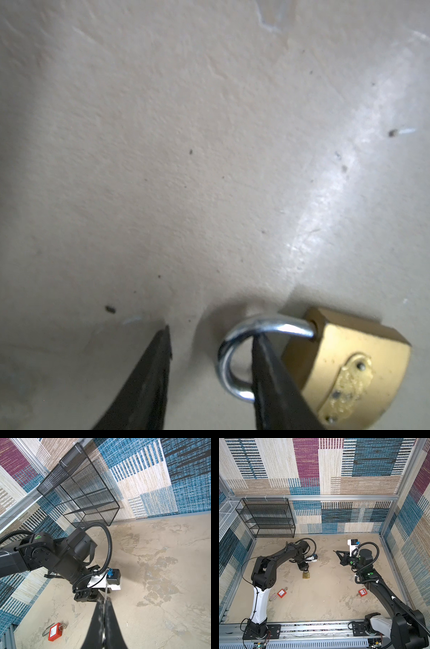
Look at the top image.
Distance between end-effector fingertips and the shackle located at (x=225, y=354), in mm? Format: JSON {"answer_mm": 7}
